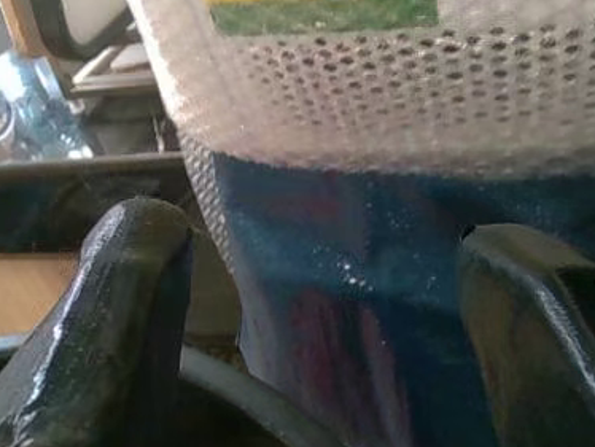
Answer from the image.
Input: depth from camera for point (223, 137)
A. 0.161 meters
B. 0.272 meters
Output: B. 0.272 meters
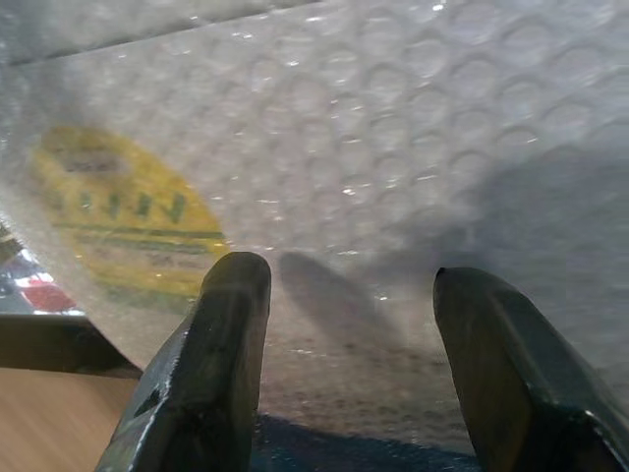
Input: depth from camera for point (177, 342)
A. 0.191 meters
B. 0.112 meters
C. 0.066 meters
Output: C. 0.066 meters
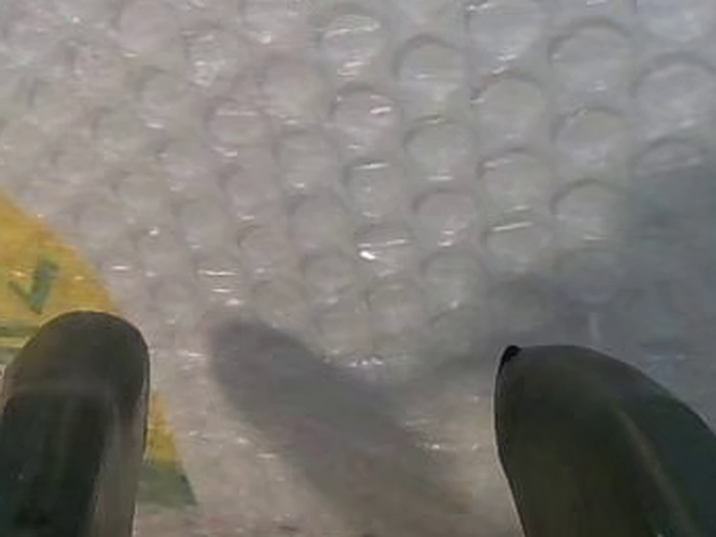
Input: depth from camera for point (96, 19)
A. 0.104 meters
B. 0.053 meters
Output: A. 0.104 meters
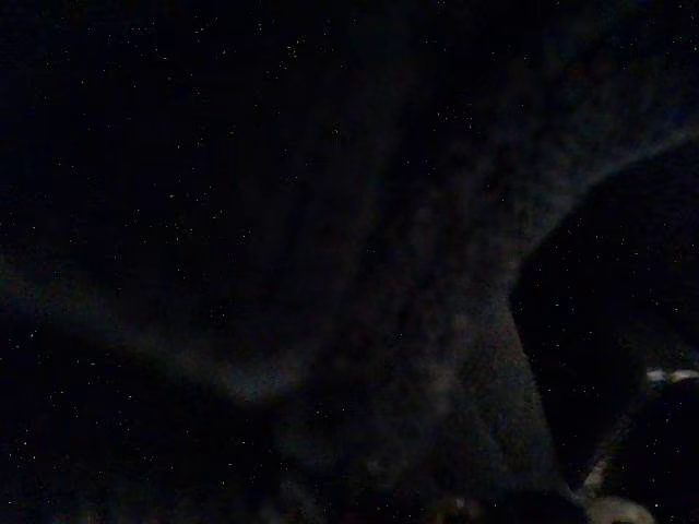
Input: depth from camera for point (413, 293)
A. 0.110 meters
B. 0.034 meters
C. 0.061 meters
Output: C. 0.061 meters
